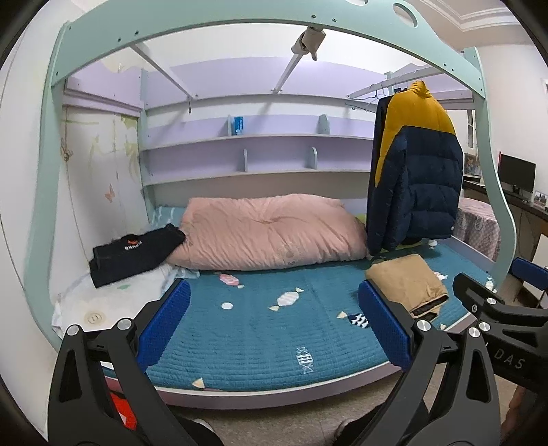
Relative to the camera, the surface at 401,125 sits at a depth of 682 millimetres.
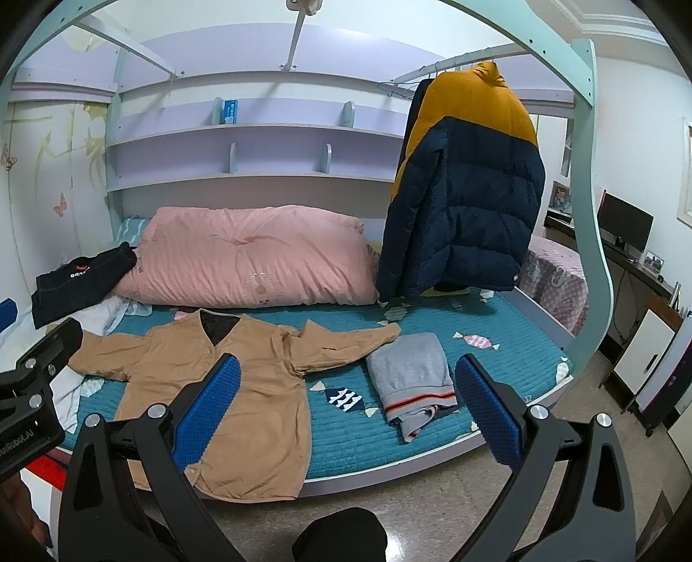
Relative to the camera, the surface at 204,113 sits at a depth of 971 millimetres.
